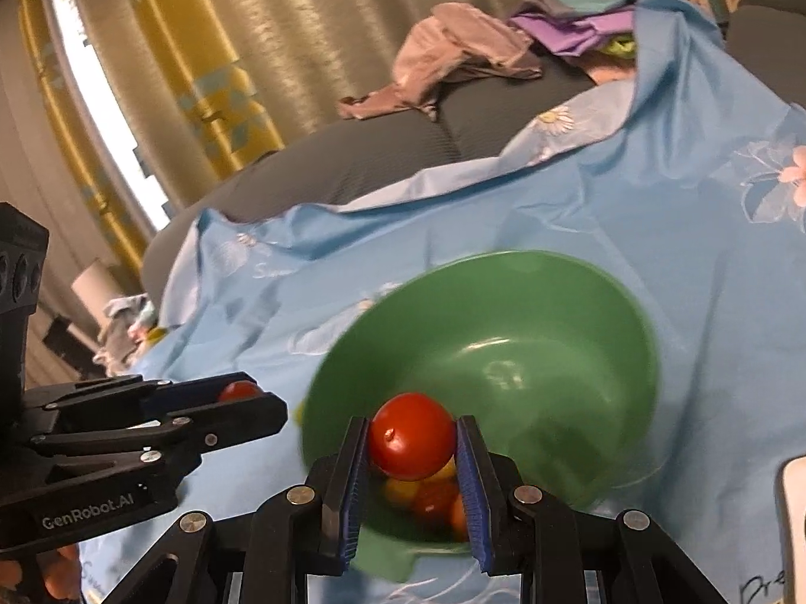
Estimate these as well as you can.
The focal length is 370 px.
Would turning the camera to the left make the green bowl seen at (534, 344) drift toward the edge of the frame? Yes
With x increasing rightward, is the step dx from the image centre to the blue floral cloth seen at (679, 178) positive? Yes
